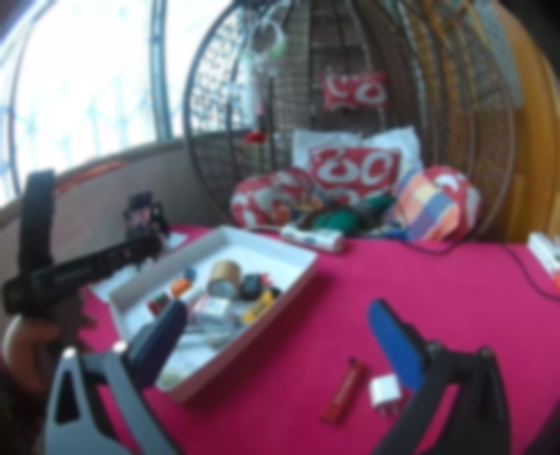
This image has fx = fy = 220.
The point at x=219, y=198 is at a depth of 0.621 m.
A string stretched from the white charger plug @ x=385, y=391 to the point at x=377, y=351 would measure 0.073 m.
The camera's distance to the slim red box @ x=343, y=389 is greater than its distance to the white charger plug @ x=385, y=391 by 0.028 m.
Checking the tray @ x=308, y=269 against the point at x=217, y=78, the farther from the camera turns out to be the point at x=217, y=78.
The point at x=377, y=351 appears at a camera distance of 0.210 m.
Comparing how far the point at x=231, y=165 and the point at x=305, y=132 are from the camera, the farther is the point at x=305, y=132.
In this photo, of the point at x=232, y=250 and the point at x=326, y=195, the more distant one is the point at x=326, y=195.
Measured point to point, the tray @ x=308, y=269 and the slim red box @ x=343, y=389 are 0.185 m apart.
